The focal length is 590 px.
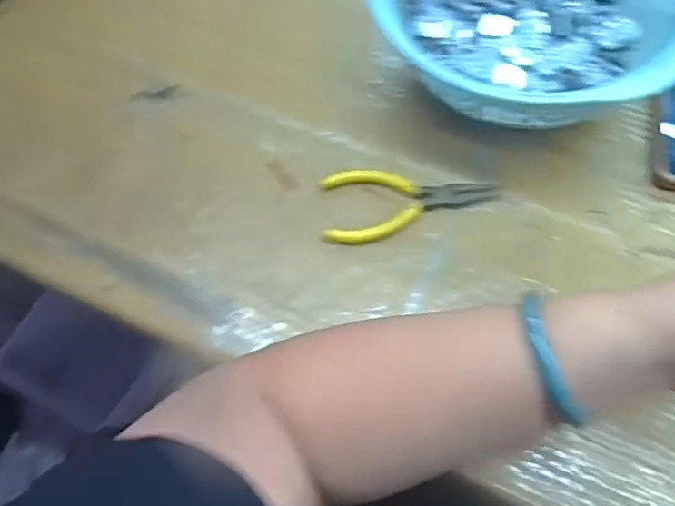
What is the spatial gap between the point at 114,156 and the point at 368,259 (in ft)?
0.70

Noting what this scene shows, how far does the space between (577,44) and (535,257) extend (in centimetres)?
16.3

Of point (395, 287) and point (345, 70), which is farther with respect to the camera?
point (345, 70)

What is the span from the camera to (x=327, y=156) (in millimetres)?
449

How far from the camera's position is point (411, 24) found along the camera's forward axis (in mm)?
421

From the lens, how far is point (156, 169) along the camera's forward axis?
460 mm

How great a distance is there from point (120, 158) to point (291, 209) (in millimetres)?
141

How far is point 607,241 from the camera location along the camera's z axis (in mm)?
386

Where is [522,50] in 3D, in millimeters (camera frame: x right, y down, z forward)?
(133, -146, 406)

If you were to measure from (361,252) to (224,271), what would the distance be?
0.09m

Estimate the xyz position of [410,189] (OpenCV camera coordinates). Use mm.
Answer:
(54, -47, 422)

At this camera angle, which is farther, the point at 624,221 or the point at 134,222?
the point at 134,222

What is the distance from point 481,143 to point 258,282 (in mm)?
191

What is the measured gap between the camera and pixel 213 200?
443mm

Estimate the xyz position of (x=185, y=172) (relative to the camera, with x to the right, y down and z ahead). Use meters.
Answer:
(-0.111, -0.061, 0.456)

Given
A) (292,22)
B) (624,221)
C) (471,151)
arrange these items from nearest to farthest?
(624,221) < (471,151) < (292,22)

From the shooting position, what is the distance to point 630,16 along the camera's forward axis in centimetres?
42.1

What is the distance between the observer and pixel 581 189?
0.40 metres

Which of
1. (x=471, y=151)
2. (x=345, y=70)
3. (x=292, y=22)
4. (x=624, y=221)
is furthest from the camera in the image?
(x=292, y=22)

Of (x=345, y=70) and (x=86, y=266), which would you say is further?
(x=345, y=70)

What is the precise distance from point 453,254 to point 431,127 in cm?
10.7

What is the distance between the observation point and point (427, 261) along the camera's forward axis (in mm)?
400

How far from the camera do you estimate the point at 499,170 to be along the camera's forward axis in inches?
16.34
